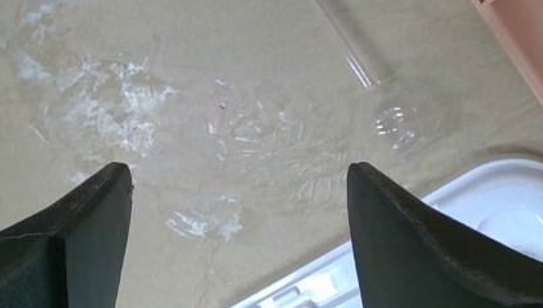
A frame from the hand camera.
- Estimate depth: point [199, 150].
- 309 mm.
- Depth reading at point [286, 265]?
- 309 mm.
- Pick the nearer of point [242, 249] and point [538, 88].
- Point [538, 88].
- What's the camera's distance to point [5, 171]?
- 351 mm.
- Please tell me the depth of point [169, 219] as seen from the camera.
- 324 mm.
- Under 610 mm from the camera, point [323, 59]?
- Yep.
